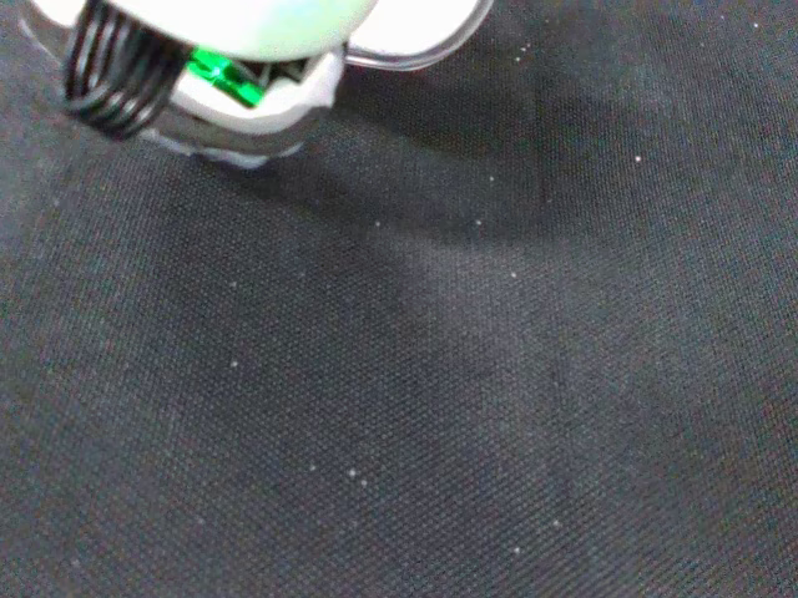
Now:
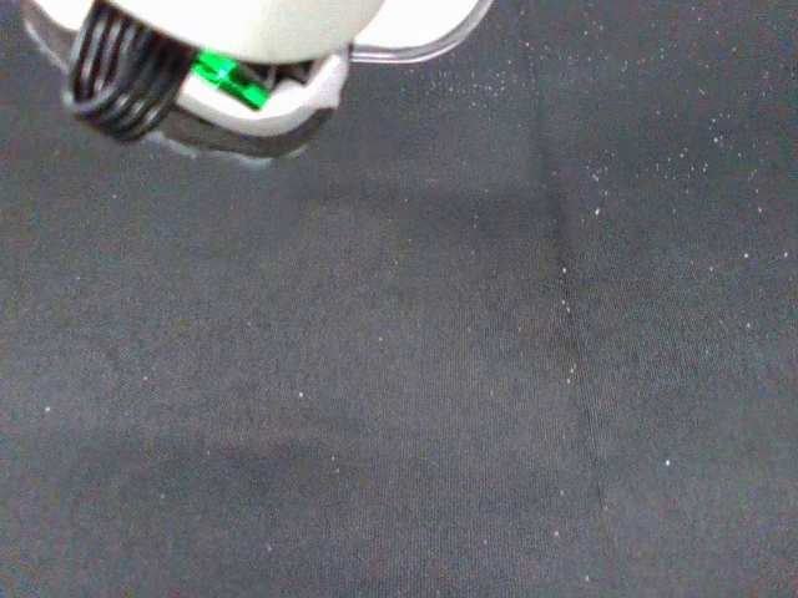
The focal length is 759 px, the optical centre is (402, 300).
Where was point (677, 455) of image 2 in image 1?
[652, 154]
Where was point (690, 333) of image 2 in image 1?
[682, 27]
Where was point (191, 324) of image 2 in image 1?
out of view
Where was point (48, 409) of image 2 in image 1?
out of view
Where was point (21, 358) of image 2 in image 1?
out of view
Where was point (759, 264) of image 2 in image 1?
out of view
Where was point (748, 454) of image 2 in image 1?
[745, 161]
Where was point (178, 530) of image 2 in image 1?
out of view
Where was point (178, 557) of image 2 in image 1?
out of view
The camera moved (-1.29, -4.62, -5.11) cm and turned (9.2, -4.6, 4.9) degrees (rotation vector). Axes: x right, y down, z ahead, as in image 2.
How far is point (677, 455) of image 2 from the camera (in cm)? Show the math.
Same point in image 1: (652, 154)
Lens distortion: small
Without the rotation = (652, 154) rotated by (-9.2, 4.6, -4.9) degrees = (707, 252)
Parallax in y = 252 - 455 = -203 px
Pixels from centre = 252 - 300 = -48 px
Depth = (focal length · move down - pixels from centre · move ahead) / parallax = (759 · (-4.62) - (-48) · (-5.11)) / (-203) = (-3506.58 - 245.28) / (-203) = -3751.86 / (-203) = 18.5 cm
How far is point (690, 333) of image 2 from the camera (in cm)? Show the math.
Same point in image 1: (682, 27)
Lens distortion: small
Without the rotation = (682, 27) rotated by (-9.2, 4.6, -4.9) degrees = (719, 127)
Parallax in y = 127 - 333 = -206 px
Pixels from centre = 127 - 300 = -173 px
Depth = (focal length · move down - pixels from centre · move ahead) / parallax = (759 · (-4.62) - (-173) · (-5.11)) / (-206) = (-3506.58 - 884.03) / (-206) = -4390.61 / (-206) = 21.3 cm
